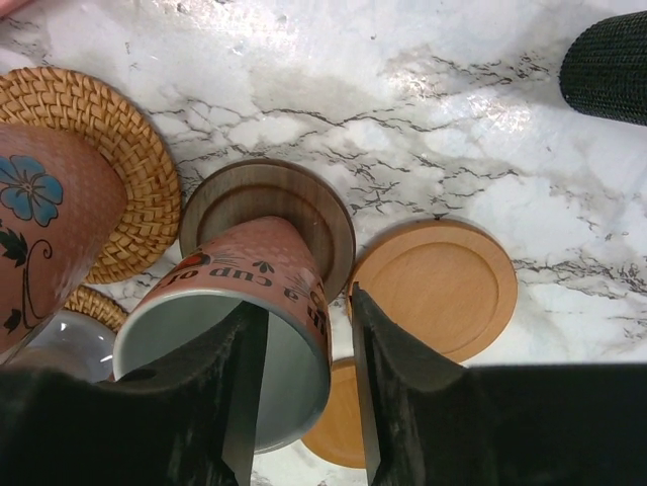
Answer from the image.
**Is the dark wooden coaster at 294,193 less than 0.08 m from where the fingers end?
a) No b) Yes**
b

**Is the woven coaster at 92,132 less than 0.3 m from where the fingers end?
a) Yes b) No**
a

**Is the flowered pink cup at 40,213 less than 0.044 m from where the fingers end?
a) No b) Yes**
a

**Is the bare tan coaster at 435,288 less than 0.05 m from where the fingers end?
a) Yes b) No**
b

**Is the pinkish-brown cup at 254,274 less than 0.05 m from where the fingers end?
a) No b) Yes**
b

